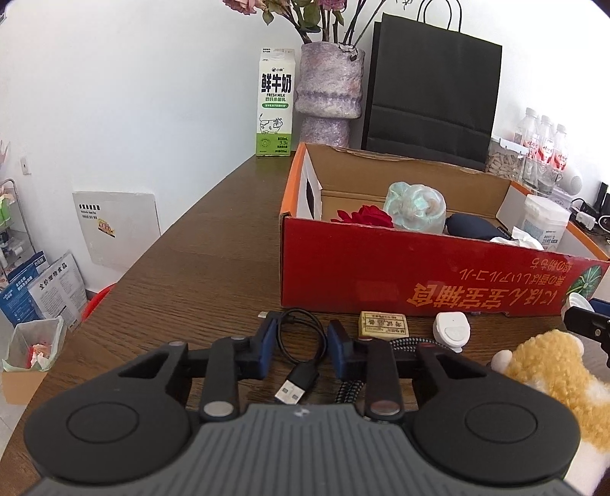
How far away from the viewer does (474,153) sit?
0.468 meters

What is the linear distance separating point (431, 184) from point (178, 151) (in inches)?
24.91

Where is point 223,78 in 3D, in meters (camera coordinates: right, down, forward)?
(-0.189, -0.421, 0.567)

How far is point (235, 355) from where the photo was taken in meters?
0.096

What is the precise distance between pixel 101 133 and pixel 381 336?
943 millimetres

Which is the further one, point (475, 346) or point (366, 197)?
point (366, 197)

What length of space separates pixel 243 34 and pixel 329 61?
0.857 ft

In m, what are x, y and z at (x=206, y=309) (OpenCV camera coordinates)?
(-0.068, 0.038, 0.191)

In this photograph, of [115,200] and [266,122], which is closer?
[266,122]

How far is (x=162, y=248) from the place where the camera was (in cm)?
25.3

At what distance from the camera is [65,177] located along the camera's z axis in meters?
0.768

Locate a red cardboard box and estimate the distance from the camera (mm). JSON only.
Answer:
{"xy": [381, 275], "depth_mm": 170}

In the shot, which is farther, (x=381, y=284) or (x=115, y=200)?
(x=115, y=200)

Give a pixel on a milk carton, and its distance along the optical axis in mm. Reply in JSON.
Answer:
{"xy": [275, 102], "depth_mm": 500}

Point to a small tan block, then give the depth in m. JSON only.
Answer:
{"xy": [383, 324], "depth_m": 0.173}

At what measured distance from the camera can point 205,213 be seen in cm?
32.1

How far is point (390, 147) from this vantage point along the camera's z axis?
499 mm

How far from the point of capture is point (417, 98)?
0.445 m

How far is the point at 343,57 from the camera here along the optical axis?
41.7cm

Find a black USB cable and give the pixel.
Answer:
[302, 354]

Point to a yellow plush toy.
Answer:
(551, 376)

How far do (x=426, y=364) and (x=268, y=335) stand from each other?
0.215 feet
